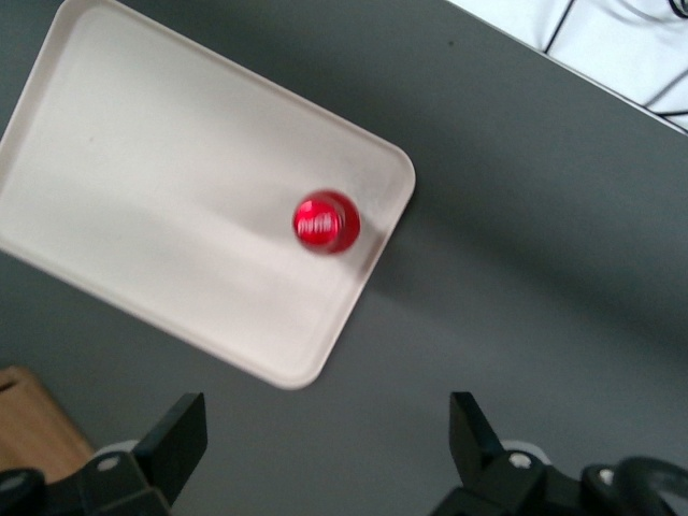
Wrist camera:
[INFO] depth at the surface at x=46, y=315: 42.8 cm.
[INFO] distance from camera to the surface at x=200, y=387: 43.5 cm.
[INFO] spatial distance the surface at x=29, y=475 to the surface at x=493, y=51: 45.9 cm.
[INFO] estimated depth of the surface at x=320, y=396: 43.7 cm.
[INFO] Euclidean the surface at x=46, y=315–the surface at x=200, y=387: 17.6 cm.
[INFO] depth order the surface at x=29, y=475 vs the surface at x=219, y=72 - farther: The surface at x=219, y=72.
